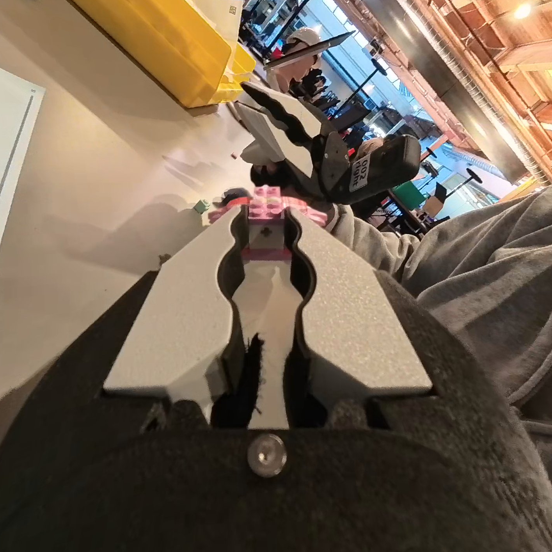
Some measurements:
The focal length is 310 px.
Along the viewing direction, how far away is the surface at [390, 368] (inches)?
2.8in

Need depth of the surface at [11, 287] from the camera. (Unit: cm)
12.9cm

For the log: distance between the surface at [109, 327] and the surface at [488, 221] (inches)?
16.3in

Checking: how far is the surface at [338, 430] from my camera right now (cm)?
5.7cm

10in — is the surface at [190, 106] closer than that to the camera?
No

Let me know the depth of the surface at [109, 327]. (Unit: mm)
78mm

